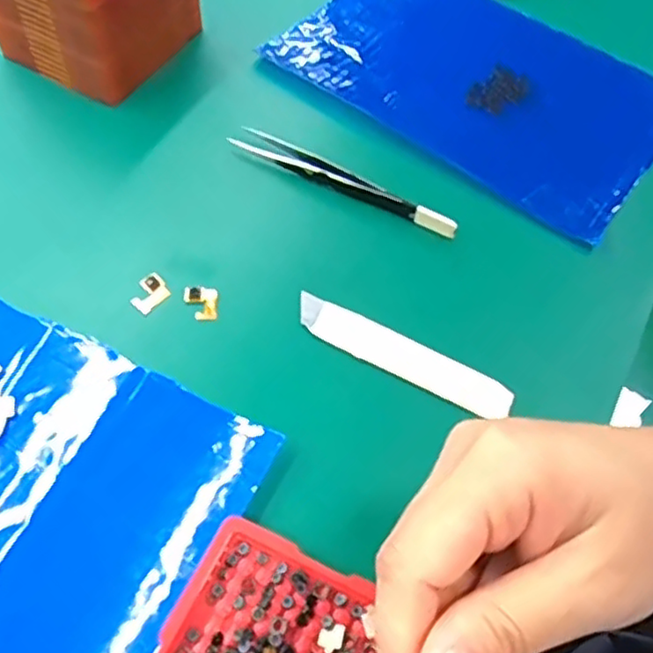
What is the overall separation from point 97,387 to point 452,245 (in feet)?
0.602

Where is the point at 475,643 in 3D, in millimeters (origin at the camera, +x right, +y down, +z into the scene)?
(36, 77, 164)

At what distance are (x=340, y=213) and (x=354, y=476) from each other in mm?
135

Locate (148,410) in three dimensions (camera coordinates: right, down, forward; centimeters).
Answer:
(-7.6, 3.6, 28.8)

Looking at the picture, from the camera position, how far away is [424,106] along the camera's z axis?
1.279 ft

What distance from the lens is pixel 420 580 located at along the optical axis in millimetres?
169

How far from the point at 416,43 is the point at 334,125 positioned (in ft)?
0.276

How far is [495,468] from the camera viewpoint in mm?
176

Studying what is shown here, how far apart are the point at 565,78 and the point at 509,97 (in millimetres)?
37

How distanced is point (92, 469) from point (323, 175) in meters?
0.181

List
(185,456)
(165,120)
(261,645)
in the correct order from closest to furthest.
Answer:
(261,645) → (185,456) → (165,120)

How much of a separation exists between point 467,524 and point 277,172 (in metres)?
0.234

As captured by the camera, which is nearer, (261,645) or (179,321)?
(261,645)

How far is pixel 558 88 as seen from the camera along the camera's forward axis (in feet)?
1.296

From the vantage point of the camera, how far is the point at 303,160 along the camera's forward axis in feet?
1.161

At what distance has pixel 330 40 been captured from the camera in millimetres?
414

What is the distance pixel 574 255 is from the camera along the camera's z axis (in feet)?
1.109

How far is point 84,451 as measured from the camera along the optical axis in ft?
0.915

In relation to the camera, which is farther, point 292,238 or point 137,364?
point 292,238

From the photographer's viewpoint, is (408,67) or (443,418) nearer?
(443,418)

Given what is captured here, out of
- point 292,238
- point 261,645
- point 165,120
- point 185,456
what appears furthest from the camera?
point 165,120

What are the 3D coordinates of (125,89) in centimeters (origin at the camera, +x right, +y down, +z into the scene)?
(-11.2, -13.3, 37.7)

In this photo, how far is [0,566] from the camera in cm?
25.4
